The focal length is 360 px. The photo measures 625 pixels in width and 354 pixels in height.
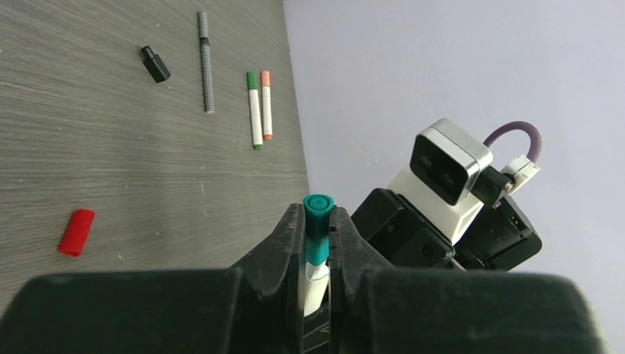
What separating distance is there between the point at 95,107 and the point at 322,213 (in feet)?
0.76

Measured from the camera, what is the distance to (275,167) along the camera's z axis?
60.1 cm

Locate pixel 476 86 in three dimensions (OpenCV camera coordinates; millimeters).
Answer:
(323, -178, 698)

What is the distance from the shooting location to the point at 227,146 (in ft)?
1.52

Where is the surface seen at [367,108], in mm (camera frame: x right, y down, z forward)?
(115, -145, 756)

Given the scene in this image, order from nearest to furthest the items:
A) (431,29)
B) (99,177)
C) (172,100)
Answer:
(99,177)
(172,100)
(431,29)

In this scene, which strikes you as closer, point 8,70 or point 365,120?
point 8,70

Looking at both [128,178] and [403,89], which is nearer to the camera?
[128,178]

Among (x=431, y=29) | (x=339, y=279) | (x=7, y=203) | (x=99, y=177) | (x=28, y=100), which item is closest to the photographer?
(x=339, y=279)

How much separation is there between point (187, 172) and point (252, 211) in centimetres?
14.5

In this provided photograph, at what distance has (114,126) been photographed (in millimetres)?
294

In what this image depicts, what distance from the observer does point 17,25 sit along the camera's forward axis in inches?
9.13

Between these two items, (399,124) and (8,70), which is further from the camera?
(399,124)

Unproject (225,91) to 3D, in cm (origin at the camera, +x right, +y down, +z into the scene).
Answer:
(-11.6, -11.4, 47.9)

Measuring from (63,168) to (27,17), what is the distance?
102 mm

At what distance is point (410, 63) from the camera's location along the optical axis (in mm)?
735

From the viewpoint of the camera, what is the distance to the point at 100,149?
0.28 meters

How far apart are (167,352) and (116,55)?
0.34 m

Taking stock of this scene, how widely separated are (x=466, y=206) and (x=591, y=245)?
1.919ft

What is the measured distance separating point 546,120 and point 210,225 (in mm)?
631

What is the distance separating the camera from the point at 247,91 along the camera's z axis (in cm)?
54.7

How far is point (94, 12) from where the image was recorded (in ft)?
0.96

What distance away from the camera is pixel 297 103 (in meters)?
0.77
